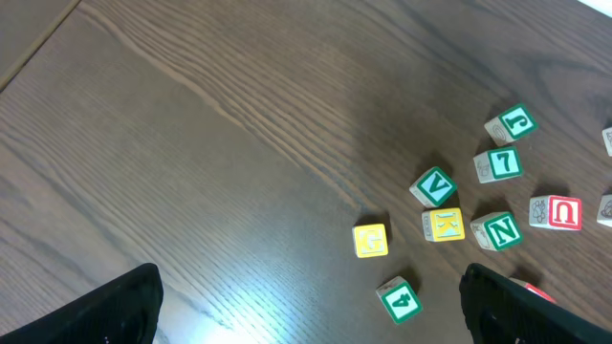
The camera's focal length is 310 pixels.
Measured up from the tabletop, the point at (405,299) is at 3 cm.
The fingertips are 25 cm off the tabletop.
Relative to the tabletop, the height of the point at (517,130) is 3 cm.
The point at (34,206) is 0 cm above the tabletop.
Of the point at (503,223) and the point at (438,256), the point at (438,256) is lower.
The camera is 35 cm above the tabletop.
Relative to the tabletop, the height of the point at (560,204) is 3 cm.
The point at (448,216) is 3 cm above the tabletop.
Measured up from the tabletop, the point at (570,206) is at 3 cm.
